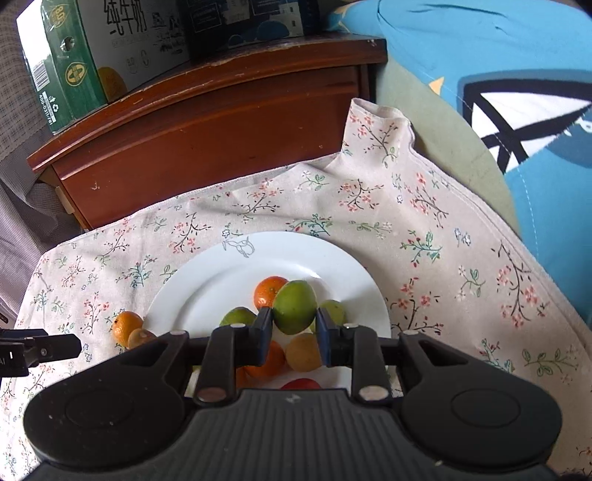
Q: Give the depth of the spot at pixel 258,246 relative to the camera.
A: 0.258 meters
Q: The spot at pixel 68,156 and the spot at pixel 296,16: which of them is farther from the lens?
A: the spot at pixel 296,16
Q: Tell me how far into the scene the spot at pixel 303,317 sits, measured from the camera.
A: 0.137 meters
